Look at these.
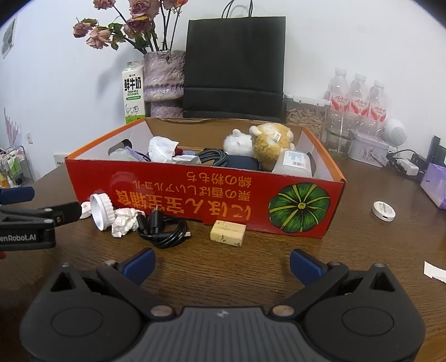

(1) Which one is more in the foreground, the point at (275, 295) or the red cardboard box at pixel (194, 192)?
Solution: point at (275, 295)
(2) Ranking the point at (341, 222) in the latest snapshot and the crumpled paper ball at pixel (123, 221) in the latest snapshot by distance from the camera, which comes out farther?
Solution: point at (341, 222) in the latest snapshot
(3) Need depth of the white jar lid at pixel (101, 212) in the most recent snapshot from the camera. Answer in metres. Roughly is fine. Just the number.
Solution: 0.19
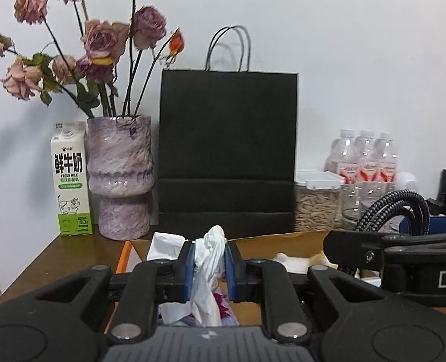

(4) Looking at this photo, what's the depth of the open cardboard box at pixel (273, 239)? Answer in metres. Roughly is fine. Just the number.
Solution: 0.42
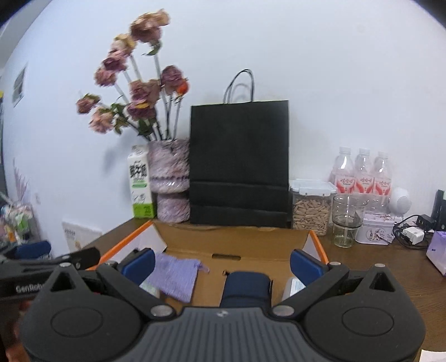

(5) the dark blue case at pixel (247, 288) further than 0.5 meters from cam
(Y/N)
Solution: N.
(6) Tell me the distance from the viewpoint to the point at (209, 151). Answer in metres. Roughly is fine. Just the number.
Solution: 0.52
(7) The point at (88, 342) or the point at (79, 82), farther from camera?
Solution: point at (79, 82)
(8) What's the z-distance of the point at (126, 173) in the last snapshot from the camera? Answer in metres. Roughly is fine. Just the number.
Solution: 0.76
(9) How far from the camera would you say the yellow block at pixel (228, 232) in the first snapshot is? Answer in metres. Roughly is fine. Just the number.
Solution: 0.20
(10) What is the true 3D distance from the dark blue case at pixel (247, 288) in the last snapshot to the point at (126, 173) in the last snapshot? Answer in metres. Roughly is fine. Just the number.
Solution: 0.68
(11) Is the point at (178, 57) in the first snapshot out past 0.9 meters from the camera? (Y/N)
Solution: N.
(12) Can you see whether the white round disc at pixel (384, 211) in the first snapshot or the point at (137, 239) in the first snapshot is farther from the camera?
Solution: white round disc at pixel (384, 211) in the first snapshot
